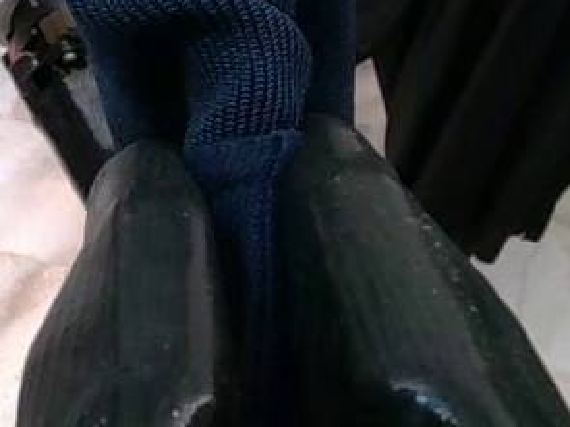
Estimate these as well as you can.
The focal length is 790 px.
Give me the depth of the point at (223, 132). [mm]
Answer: 80
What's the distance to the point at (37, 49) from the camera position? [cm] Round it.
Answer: 24
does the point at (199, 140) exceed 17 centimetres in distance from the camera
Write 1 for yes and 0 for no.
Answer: 0
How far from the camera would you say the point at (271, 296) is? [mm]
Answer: 73
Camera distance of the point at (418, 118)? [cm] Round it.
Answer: 77
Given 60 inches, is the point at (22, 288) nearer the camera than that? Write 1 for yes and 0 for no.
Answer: 1
